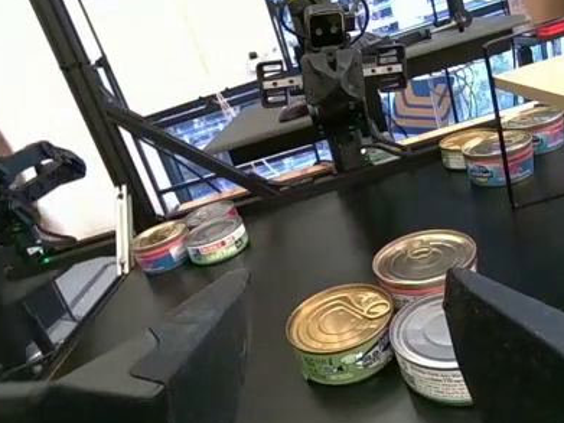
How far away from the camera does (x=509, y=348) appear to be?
76 mm

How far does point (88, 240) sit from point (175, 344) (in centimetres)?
87.3

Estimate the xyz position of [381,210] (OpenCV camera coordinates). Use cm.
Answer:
(13.0, -0.2, 60.1)

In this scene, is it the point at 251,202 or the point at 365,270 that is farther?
the point at 251,202

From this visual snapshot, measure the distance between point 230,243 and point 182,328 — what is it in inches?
22.08

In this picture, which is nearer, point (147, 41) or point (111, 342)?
point (111, 342)

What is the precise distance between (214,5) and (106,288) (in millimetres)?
2693

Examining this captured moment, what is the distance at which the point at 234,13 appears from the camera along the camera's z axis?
2.994 meters

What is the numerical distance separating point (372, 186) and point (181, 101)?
9.114ft

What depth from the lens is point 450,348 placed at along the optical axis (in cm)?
28.6

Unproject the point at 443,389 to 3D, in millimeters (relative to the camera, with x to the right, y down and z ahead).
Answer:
(101, 110, 286)

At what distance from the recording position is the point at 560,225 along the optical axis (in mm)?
428

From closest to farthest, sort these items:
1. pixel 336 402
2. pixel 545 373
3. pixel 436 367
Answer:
pixel 545 373 → pixel 436 367 → pixel 336 402

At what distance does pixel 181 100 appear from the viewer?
3243mm

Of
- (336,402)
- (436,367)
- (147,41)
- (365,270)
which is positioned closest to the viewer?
(436,367)

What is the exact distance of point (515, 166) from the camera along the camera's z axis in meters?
0.569

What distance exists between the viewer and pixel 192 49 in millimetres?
3106

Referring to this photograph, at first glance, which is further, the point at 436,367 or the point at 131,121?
the point at 131,121

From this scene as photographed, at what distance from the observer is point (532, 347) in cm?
6.9

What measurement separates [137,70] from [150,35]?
249mm

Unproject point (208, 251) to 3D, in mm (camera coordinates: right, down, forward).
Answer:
(-96, 53, 630)

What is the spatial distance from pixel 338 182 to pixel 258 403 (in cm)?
46.0

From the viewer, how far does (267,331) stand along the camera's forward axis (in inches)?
16.92
